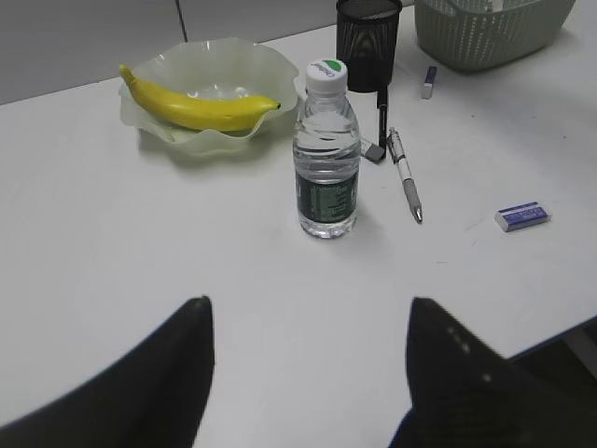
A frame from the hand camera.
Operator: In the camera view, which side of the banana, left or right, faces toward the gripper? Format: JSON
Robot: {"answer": "right"}
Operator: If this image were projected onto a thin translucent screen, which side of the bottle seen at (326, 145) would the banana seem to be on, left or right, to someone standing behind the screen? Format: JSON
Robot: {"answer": "right"}
